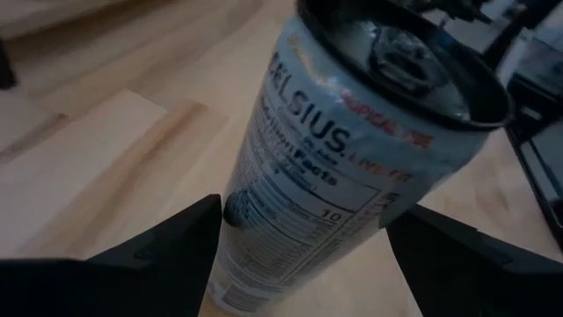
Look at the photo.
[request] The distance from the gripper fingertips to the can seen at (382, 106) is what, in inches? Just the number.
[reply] 2.6
